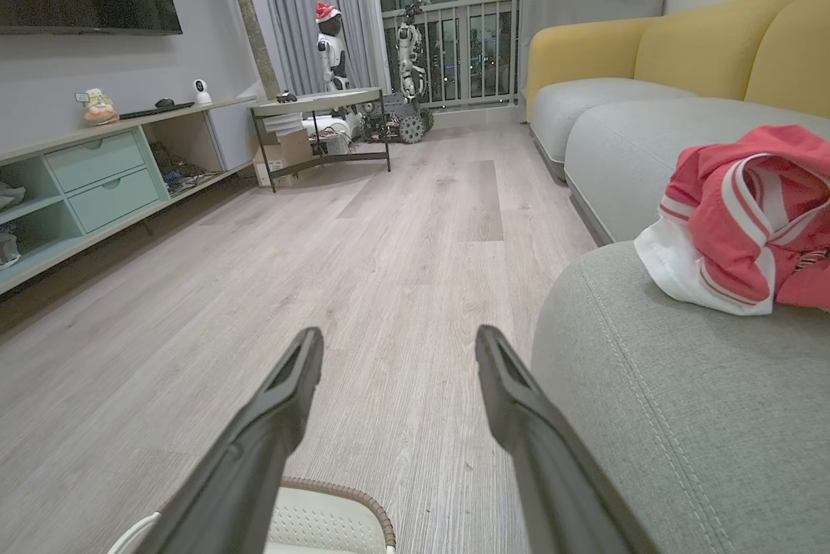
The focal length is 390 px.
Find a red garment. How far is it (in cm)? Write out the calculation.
Pixel: (770, 229)
Edges: (759, 313), (769, 126)
Apparent span = √((769 − 759)² + (313 − 126)²) = 187 px
Physical span ≈ 14.7 cm
Distance from the camera = focal length × physical span / apparent span = 390 × 14.7 / 187 = 30.7 cm
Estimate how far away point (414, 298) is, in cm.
111.0
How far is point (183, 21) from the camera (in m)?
2.474
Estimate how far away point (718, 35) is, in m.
1.532
